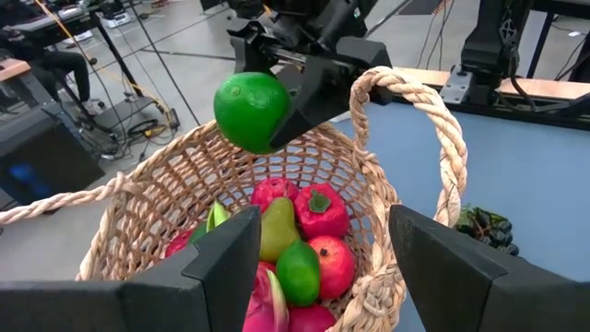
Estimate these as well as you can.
If the photo is trimmed a little at a time from the bottom, which of the pear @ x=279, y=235 or the lime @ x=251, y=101 gets cut off first?
the pear

In a nearest-first ordering of the lime and the pear by distance from the camera, would placing the pear second be correct or wrong?
correct

In a depth map from this camera where larger values mean farther, would the pear have a larger value than the lime?
yes

